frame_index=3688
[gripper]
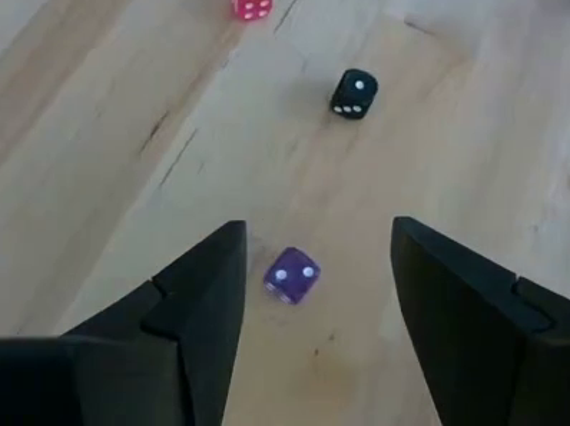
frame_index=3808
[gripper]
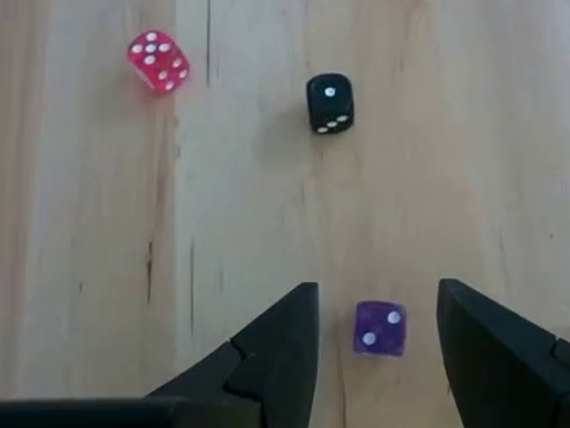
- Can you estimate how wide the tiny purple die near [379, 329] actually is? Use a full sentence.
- The width across the tiny purple die near [379, 329] works out to 1.3 cm.
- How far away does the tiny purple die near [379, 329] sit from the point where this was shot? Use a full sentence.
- In this image, the depth of the tiny purple die near [379, 329] is roughly 12.0 cm.
